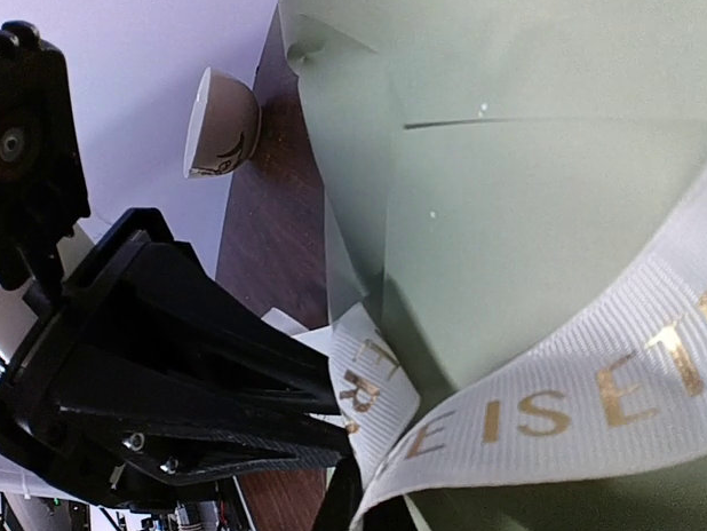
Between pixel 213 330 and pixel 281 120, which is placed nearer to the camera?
pixel 213 330

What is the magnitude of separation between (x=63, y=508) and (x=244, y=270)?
3.932 meters

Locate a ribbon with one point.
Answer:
(558, 406)

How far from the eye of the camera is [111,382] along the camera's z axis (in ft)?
0.271

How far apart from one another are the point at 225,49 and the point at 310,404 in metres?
0.480

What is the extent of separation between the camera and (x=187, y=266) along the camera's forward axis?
0.369 feet

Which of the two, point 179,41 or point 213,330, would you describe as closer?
point 213,330

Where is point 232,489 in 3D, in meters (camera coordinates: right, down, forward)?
(-0.144, 0.265, 0.393)

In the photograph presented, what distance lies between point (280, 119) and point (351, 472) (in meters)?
0.302

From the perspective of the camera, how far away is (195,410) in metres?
0.084

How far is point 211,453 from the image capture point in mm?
108

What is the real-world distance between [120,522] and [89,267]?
380.2 cm

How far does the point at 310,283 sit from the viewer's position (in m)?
0.245

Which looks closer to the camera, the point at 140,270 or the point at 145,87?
the point at 140,270

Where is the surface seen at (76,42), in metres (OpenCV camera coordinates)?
(-0.344, -0.275, 0.340)

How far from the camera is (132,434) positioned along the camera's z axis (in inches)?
3.41

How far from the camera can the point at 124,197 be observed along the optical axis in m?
0.451

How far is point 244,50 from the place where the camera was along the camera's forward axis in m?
0.445
